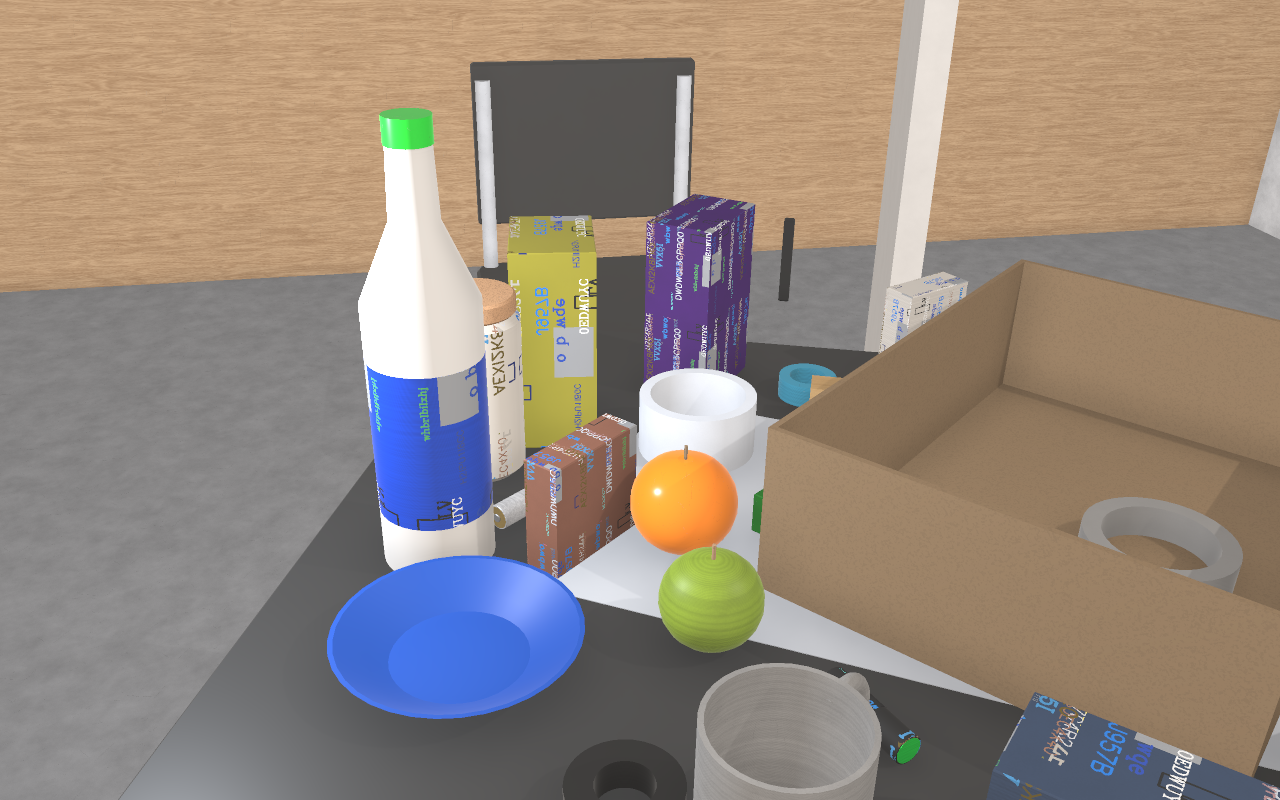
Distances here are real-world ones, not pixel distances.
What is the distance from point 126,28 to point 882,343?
273.7 cm

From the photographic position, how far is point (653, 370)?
3.241 feet

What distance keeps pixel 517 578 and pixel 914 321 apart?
461 millimetres

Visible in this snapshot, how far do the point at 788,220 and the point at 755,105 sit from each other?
48.7 cm

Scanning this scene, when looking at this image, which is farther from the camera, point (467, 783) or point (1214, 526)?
point (1214, 526)

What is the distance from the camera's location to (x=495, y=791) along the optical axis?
0.589 metres

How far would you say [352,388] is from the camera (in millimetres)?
2760

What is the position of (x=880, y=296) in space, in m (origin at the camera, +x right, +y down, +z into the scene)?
(0.478, -0.206, 2.237)

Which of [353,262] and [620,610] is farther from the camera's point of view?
[353,262]

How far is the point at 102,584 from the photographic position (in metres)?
2.043

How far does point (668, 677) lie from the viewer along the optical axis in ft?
2.195

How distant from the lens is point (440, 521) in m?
0.730

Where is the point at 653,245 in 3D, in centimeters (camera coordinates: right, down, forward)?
(1.1, -12.9, 93.7)

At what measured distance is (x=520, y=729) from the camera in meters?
0.629

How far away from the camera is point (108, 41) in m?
3.037

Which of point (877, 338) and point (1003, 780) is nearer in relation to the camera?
point (1003, 780)

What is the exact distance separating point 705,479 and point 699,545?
4.5cm
